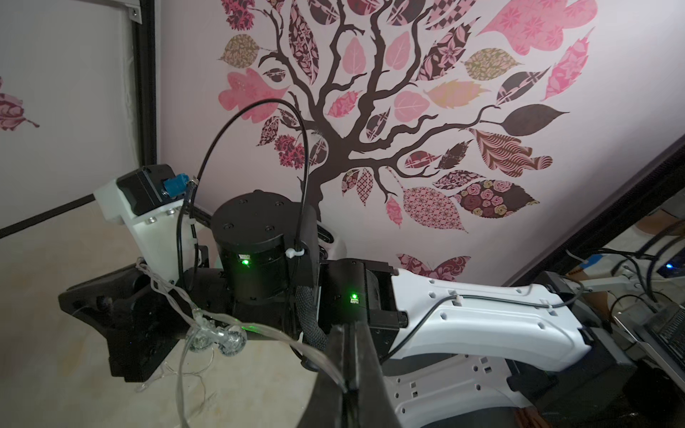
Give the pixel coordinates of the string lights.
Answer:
(259, 329)

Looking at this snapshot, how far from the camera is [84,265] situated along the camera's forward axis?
474mm

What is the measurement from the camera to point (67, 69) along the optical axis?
18.82 inches

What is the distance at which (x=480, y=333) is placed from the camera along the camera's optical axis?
0.736 feet

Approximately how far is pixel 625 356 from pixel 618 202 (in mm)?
366

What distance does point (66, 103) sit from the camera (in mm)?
504

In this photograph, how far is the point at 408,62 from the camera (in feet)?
1.488

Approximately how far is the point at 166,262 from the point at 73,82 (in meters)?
0.584

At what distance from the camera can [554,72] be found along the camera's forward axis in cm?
40.9

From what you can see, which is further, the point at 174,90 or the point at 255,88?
the point at 174,90

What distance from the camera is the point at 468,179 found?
0.519 meters

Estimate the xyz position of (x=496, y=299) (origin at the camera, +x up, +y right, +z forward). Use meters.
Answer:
(-0.090, 0.155, 0.244)

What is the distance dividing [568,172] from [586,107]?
112 millimetres

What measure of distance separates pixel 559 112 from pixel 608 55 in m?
0.092

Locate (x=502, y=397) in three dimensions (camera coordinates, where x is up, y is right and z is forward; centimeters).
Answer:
(-21.5, 18.9, 28.6)

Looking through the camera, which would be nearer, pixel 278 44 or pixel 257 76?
pixel 278 44

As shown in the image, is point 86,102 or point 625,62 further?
point 86,102

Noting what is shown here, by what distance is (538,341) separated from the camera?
227mm
